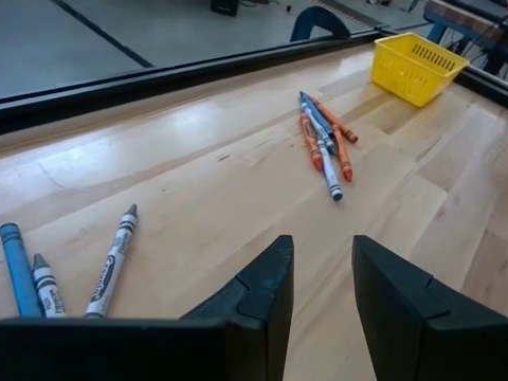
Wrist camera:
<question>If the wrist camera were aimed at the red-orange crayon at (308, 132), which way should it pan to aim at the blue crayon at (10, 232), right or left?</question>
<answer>left</answer>
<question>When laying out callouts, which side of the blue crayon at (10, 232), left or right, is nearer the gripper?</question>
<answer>right</answer>
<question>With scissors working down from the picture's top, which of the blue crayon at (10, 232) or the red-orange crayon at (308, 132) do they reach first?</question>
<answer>the red-orange crayon</answer>
